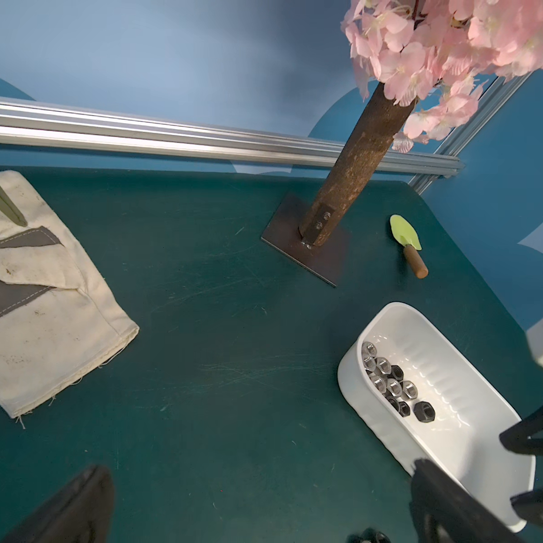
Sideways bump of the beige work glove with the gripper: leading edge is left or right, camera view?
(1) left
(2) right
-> 1
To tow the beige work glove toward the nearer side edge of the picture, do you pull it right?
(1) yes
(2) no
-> 2
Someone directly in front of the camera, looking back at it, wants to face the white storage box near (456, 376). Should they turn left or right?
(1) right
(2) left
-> 2
